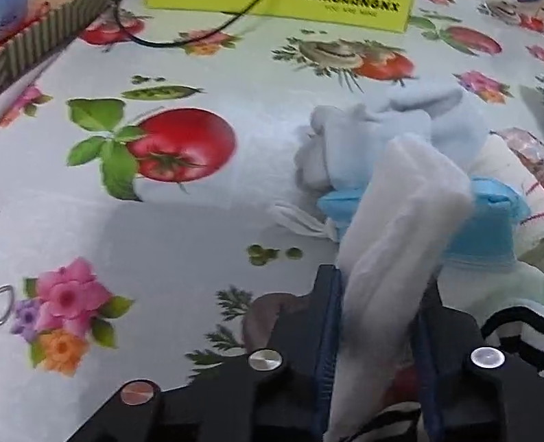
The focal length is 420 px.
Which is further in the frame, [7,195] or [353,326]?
[7,195]

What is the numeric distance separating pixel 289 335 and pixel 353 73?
0.269m

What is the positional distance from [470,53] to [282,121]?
246mm

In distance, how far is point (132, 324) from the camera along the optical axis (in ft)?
0.560

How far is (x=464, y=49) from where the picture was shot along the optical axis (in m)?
0.376

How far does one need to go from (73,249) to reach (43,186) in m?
0.052

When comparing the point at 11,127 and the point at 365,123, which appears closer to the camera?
the point at 365,123

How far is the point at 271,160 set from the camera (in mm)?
240

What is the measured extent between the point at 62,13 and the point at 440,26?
0.400 metres

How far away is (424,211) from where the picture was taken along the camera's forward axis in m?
0.087

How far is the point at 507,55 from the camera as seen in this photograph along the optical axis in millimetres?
385

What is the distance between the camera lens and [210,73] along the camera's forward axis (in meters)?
0.299

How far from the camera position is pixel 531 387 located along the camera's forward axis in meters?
0.063

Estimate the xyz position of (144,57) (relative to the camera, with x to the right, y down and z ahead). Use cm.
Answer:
(-10.7, -12.5, 31.0)

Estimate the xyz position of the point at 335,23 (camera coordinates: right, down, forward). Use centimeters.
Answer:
(5.8, -19.5, 38.3)

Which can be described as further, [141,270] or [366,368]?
[141,270]

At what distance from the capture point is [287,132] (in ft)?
0.850
